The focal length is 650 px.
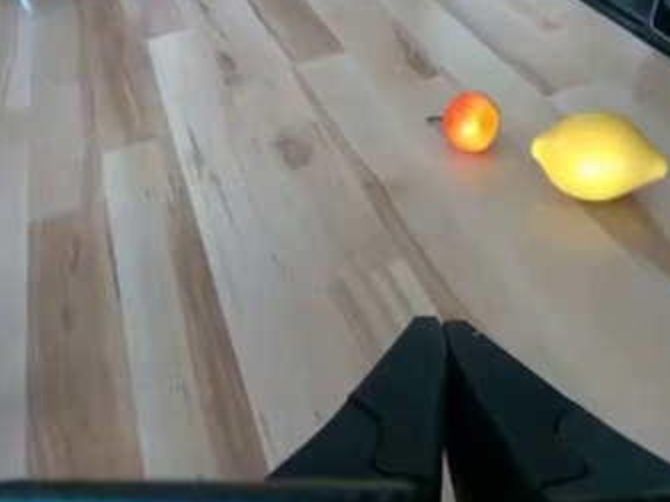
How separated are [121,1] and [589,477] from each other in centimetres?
62.1

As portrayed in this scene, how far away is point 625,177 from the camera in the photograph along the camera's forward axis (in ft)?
0.985

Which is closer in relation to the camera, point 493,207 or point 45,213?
point 493,207

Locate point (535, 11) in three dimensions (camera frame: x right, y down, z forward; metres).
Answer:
(0.152, -0.182, 0.479)

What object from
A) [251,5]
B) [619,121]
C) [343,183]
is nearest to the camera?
[619,121]

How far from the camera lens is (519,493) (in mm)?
64

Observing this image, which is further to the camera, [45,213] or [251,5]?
[251,5]

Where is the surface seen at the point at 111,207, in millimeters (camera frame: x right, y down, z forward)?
(-125, -25, 374)

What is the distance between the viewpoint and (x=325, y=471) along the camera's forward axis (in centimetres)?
6.1

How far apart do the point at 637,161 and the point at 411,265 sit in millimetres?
118

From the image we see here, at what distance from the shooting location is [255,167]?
0.382 m

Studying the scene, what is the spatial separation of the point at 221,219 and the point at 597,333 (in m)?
0.199

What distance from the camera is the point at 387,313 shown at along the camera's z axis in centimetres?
29.1

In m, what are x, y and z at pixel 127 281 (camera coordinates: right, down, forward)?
(-0.102, 0.015, 0.329)

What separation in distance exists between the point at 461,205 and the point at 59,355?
8.10 inches

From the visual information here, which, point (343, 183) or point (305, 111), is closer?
point (343, 183)

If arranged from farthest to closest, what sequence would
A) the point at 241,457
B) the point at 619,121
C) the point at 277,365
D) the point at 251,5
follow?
the point at 251,5 → the point at 619,121 → the point at 277,365 → the point at 241,457

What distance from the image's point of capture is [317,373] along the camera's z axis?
0.897 feet

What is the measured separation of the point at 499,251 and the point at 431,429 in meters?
0.250

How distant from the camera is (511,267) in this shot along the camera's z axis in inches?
11.79

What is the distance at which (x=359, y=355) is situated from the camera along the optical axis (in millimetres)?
277

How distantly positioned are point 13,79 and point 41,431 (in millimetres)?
333

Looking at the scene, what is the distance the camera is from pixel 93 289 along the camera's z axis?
0.328 metres
